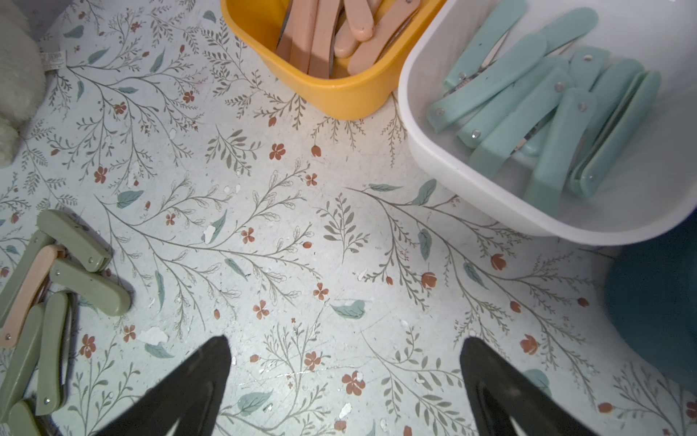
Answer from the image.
In terms of depth, which comes first from the camera: the spot at pixel [142, 346] or the spot at pixel [553, 369]? Use a full sentence.
Answer:
Between the spot at pixel [142, 346] and the spot at pixel [553, 369], the lens is nearest to the spot at pixel [553, 369].
In terms of depth, which comes first from the camera: the spot at pixel [143, 376] or the spot at pixel [490, 272]? Use a full sentence.
Answer:
Between the spot at pixel [143, 376] and the spot at pixel [490, 272], the lens is nearest to the spot at pixel [490, 272].
In terms of depth, which comes first from the camera: the spot at pixel [500, 23] or the spot at pixel [488, 340]? Use a full sentence.
Answer:
Between the spot at pixel [500, 23] and the spot at pixel [488, 340], the lens is nearest to the spot at pixel [488, 340].
Need depth of the spot at pixel [95, 324] from the camera. Round it. Use a full sentence.
Answer:
The range from the camera to the spot at pixel [95, 324] is 24 centimetres.
Any idea how far the spot at pixel [490, 272] is from the spot at pixel [488, 340]? Round it. Use a full sentence.
Answer:
The 3D distance between the spot at pixel [490, 272] and the spot at pixel [488, 340] comes to 5 centimetres.
From the spot at pixel [500, 23], how far is the spot at pixel [143, 376]? Round it. Use a full sentence.
Answer:
Measured in 3D, the distance from the spot at pixel [500, 23] to the spot at pixel [143, 376] is 43 centimetres.
